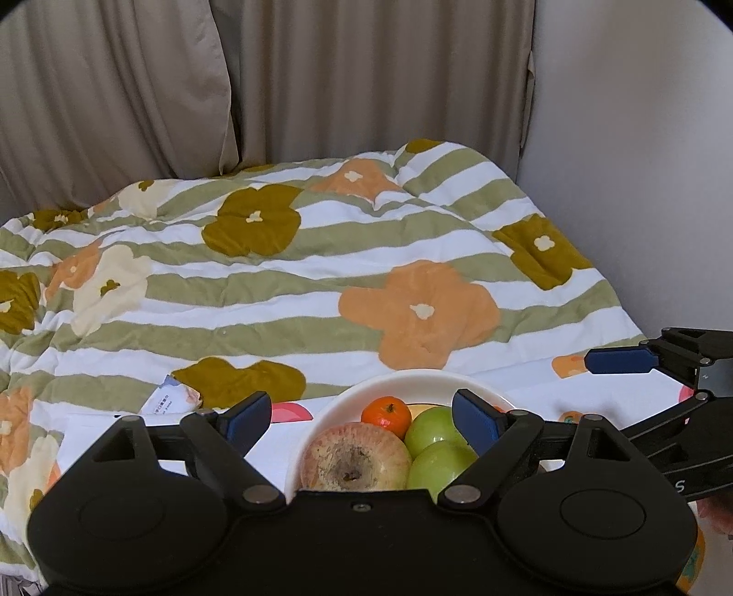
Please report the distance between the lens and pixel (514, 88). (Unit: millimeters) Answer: The camera is 928 millimeters from pixel (514, 88).
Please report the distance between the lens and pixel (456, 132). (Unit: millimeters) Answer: The camera is 1118 millimeters from pixel (456, 132).
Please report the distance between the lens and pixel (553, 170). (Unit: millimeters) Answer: The camera is 974 millimeters from pixel (553, 170).
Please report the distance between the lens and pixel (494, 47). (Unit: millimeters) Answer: The camera is 854 millimeters from pixel (494, 47).
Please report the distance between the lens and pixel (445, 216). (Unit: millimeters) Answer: The camera is 732 millimeters from pixel (445, 216).
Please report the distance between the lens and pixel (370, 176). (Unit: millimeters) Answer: The camera is 939 millimeters from pixel (370, 176).
